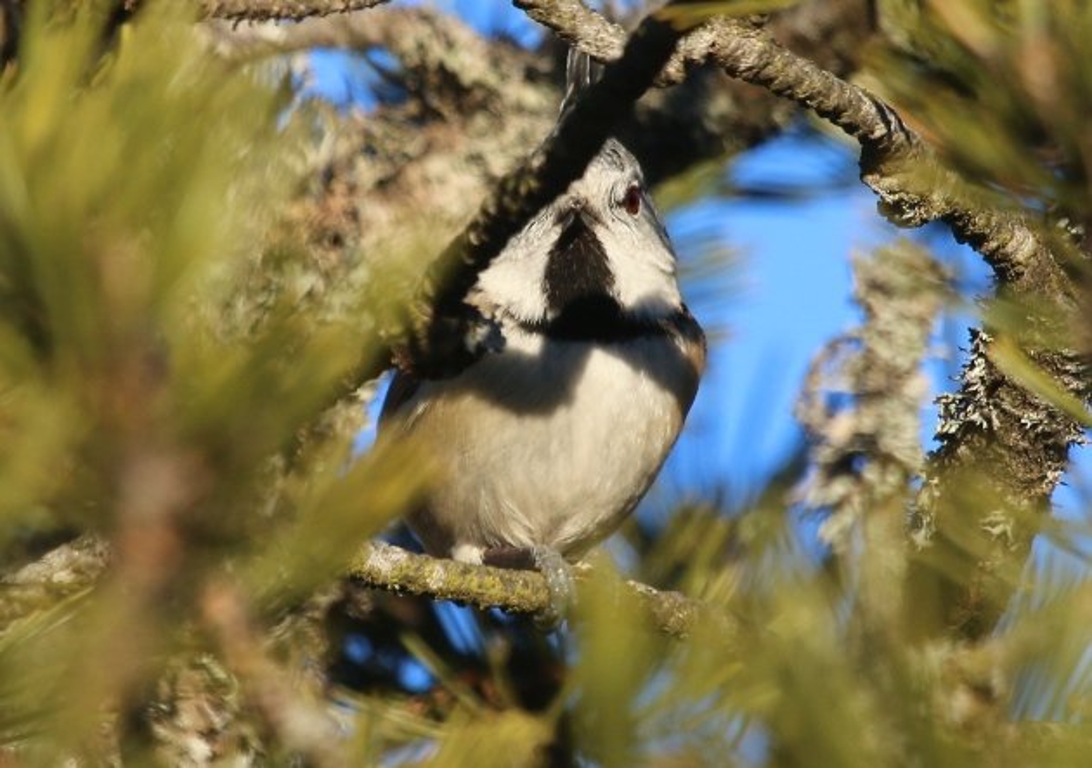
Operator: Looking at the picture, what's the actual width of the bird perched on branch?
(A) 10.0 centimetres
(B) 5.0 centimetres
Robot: (B)
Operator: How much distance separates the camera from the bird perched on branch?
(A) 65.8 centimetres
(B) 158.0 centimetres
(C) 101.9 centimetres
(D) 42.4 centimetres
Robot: (D)
